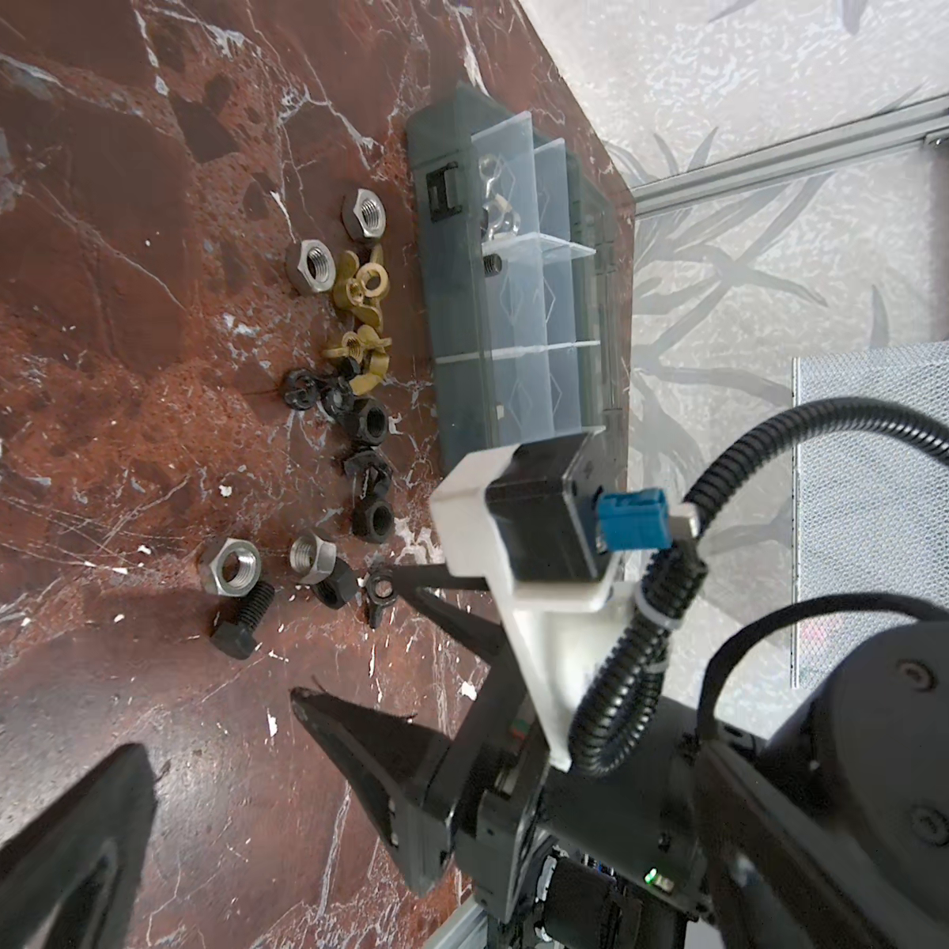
Query: Compute the up-down displacement of the black screw @ (928, 822) from the gripper's pointing axis in the gripper frame. I need it in cm. Leave out the unit. Use signs: + is down.
Result: +0.6
Query: Along the gripper's forward direction, how far do the fingertips have left to the grey organizer box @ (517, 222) in cm? Leave out the unit.
Result: 34.9
Query: How far left or right of the fingertips is the grey organizer box in cm? Leave out the unit. Use signs: + is left.
Result: -6.9
